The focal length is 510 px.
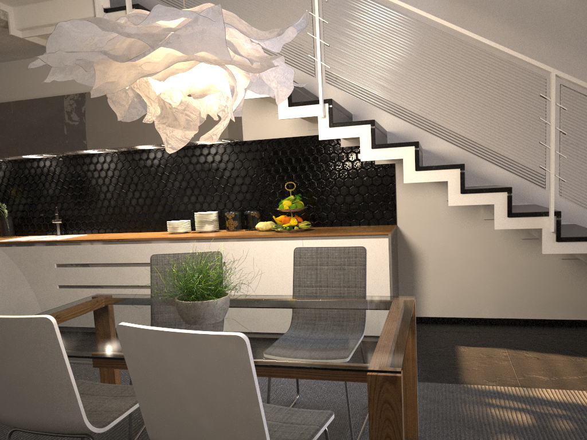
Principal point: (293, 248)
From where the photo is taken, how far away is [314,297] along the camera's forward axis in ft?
8.37

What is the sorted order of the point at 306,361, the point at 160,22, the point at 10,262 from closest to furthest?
the point at 306,361, the point at 160,22, the point at 10,262

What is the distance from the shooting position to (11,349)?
164 centimetres

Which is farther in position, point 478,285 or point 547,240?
point 478,285

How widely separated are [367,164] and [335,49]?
1.20m

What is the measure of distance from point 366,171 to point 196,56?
9.38 feet

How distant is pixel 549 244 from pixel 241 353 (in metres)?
2.75

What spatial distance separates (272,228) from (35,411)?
115 inches

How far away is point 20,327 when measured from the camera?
62.7 inches

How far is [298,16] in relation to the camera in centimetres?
352

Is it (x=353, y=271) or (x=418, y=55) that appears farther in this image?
(x=418, y=55)

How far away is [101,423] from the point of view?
5.99 feet

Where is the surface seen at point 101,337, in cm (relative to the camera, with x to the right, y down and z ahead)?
(-77, 36, 203)

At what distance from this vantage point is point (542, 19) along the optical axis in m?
3.95

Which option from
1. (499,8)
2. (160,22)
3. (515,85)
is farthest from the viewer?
(499,8)

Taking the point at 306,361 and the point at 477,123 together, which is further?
the point at 477,123

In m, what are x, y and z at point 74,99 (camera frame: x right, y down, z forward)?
(-2.05, -1.39, 4.76)

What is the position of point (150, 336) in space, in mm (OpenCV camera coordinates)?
(-387, 239, 1374)

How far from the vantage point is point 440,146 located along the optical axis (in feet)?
14.0

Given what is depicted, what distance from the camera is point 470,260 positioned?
433 cm

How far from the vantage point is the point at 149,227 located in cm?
511

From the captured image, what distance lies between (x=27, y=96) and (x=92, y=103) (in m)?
1.13

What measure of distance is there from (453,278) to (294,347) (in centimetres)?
296
